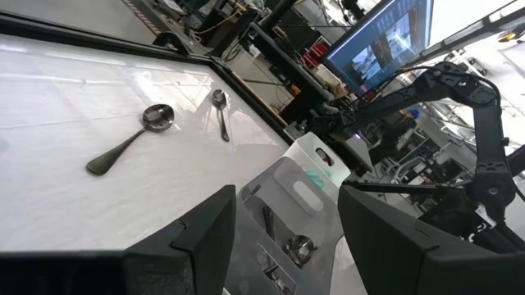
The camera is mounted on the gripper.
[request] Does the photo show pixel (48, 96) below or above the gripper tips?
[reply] Pixel (48, 96) appears above the gripper tips in the photo.
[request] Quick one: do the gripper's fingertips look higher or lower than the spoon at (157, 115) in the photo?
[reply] In the photo, the gripper's fingertips appear lower than the spoon at (157, 115).
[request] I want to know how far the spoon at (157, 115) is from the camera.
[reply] About 365 mm from the camera.
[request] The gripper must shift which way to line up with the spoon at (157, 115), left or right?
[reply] Pretty sure it's left.
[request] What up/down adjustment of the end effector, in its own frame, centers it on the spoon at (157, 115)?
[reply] Shift 25 mm down.
